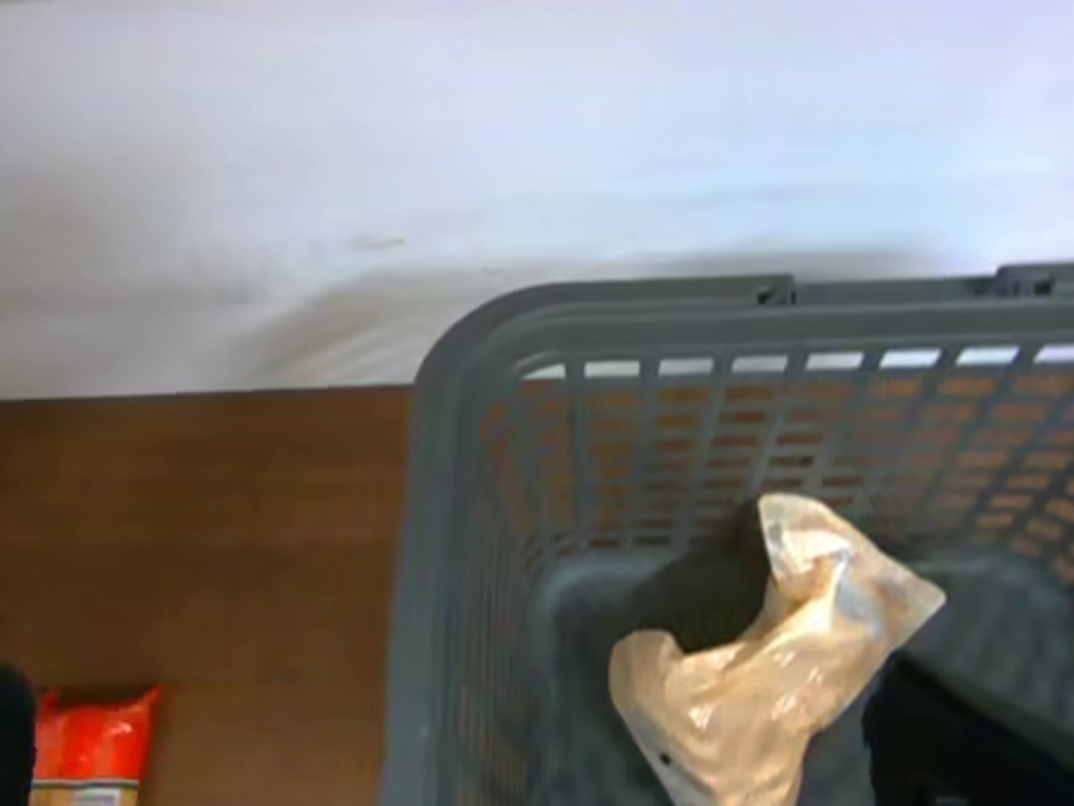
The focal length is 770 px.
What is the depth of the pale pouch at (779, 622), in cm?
47.6
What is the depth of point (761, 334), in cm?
36.7
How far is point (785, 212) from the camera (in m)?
0.51
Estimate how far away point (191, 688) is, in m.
0.56
